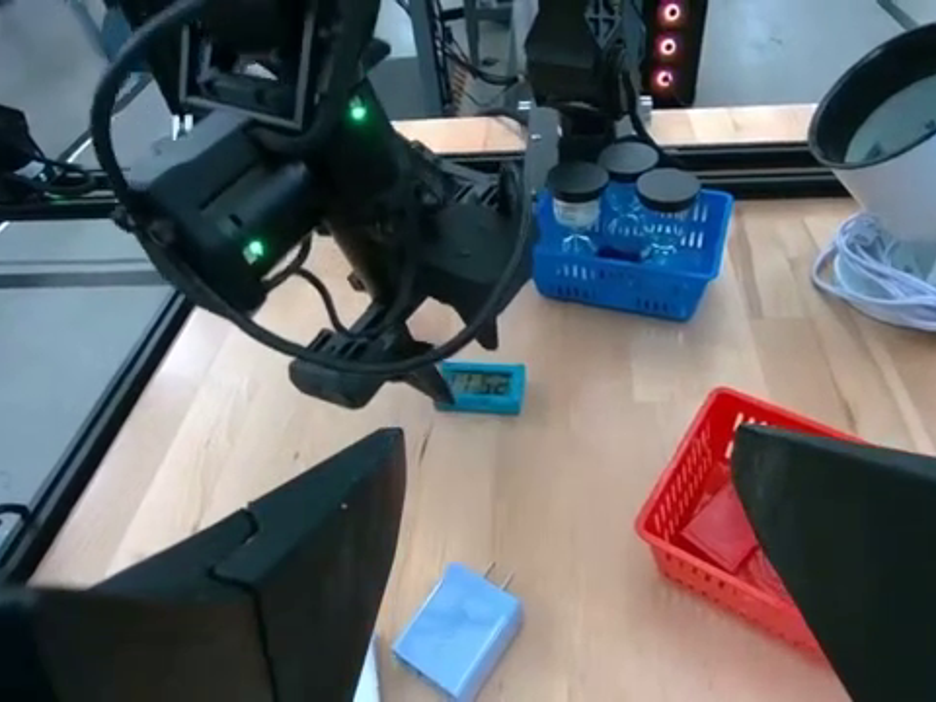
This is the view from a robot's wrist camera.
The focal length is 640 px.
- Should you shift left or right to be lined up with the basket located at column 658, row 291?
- right
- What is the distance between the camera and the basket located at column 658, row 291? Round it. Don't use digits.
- forty-eight centimetres
